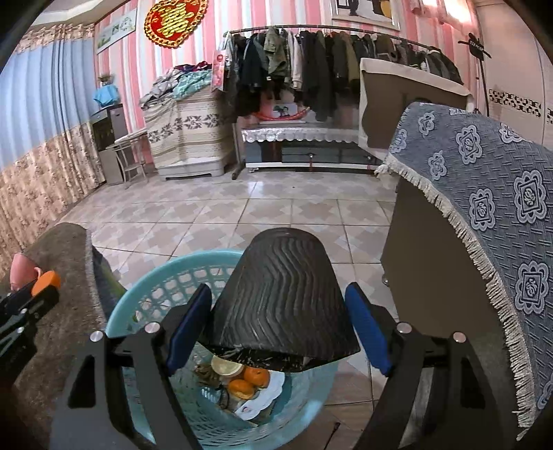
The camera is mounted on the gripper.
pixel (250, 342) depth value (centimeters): 7.8
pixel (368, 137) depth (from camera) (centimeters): 136.4
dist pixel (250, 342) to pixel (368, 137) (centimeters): 161.6
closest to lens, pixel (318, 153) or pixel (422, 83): pixel (422, 83)
